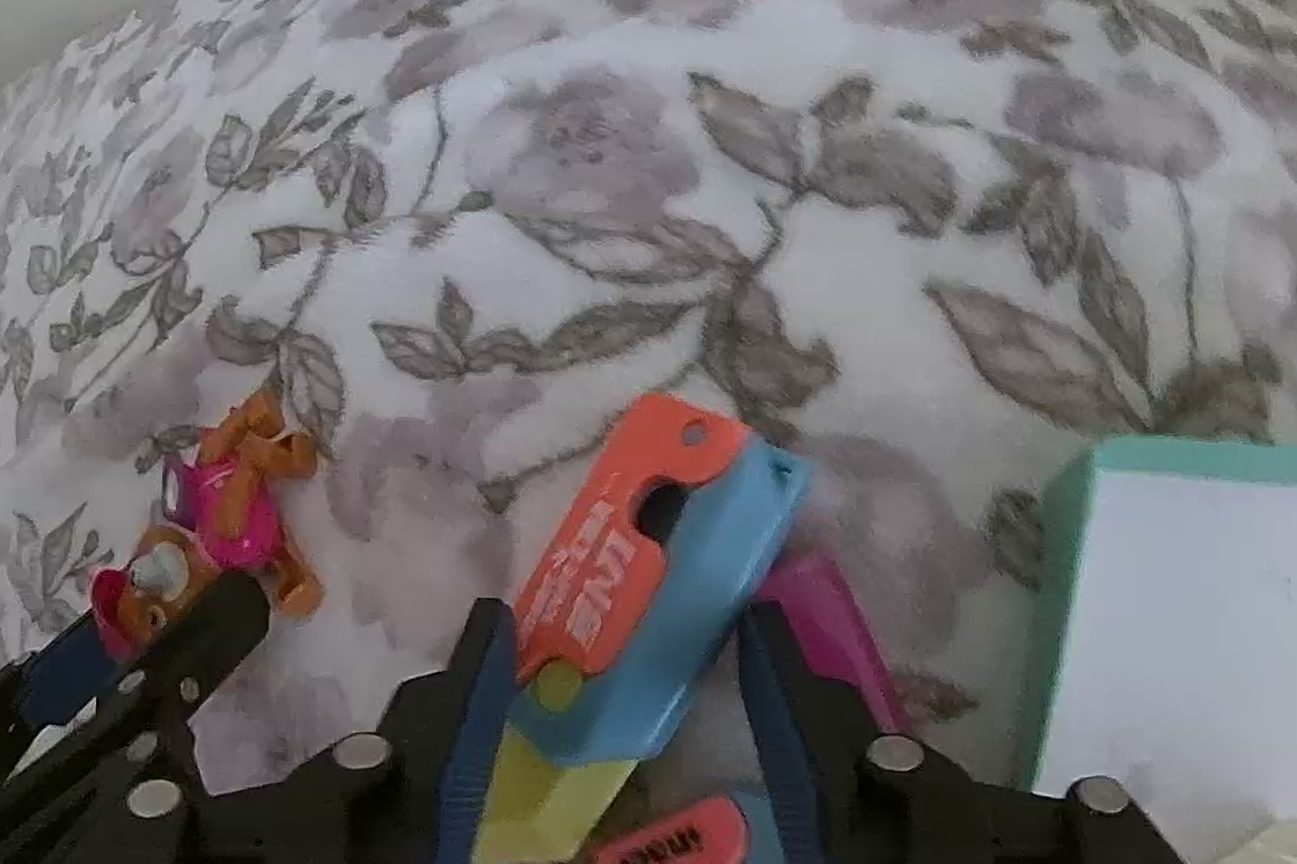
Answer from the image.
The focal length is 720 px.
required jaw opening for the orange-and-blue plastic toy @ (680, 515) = 4 cm
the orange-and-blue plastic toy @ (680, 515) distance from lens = 12 cm
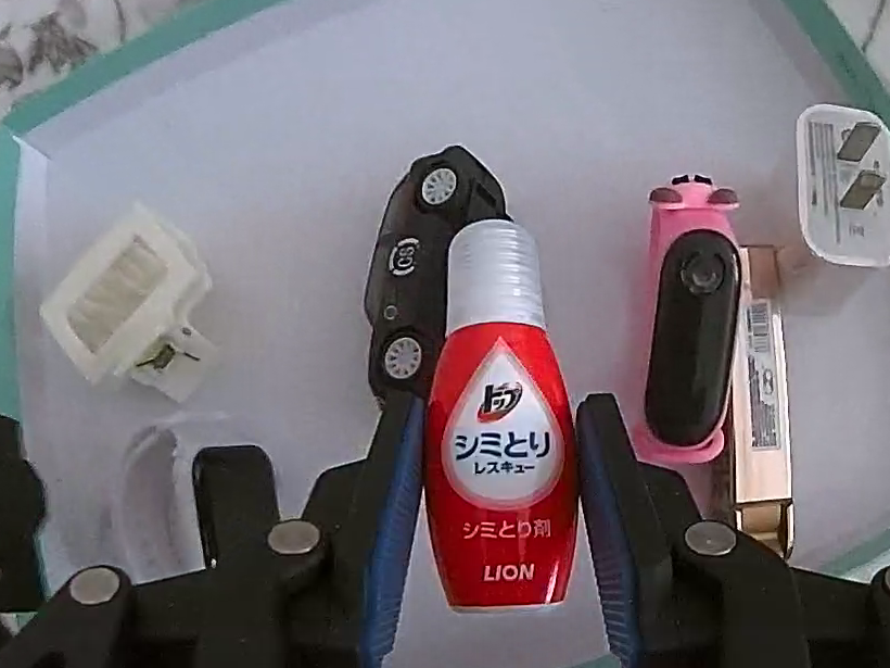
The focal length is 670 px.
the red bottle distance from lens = 11 cm
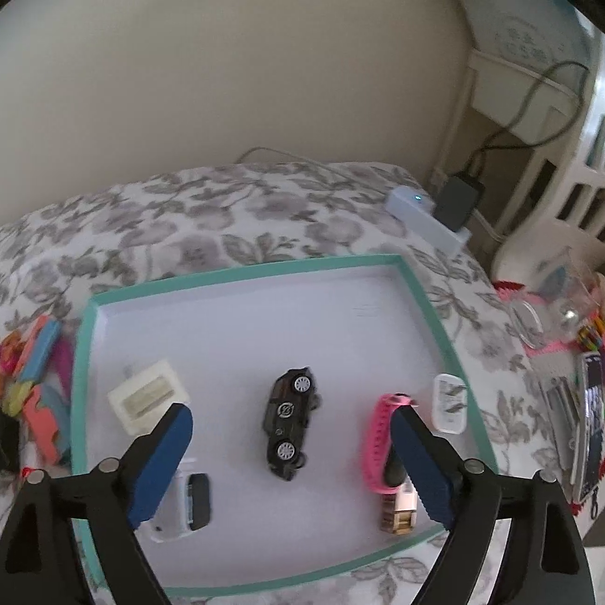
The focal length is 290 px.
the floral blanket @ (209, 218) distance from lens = 31 cm
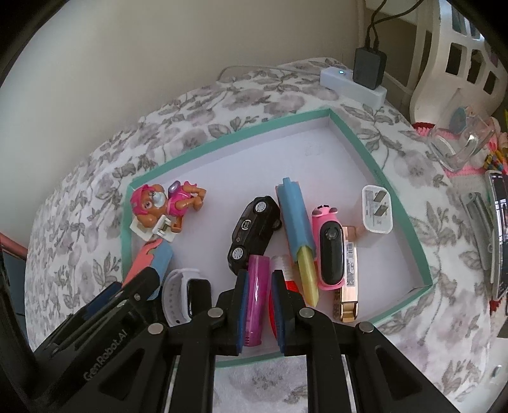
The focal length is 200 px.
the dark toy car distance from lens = 16 cm
